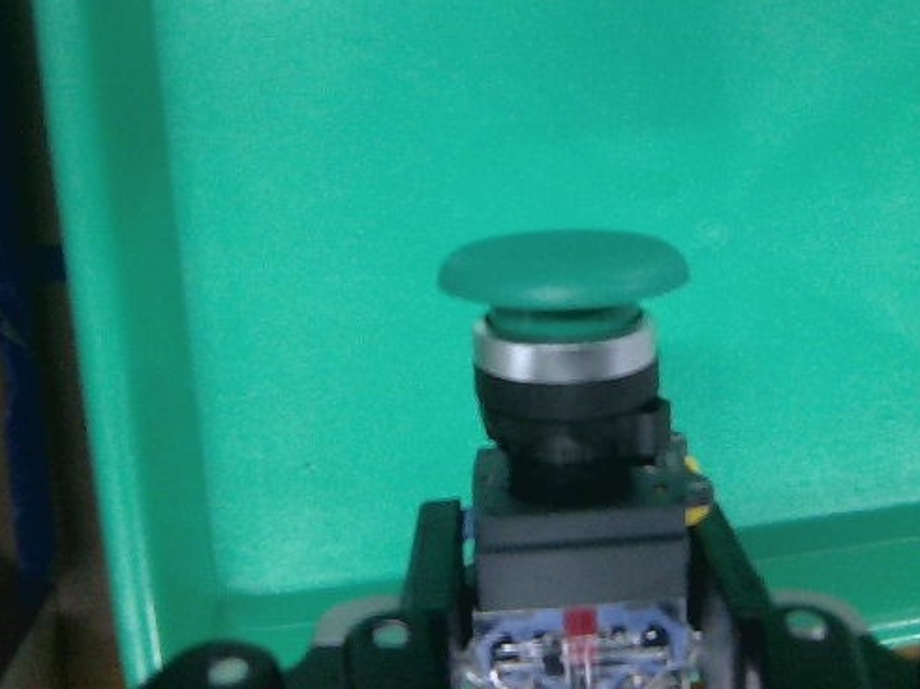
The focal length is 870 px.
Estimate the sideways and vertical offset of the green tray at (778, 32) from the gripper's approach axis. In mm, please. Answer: It's 62 millimetres right and 104 millimetres up in the gripper's frame.
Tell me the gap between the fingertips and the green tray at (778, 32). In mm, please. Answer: The green tray is 150 millimetres away.
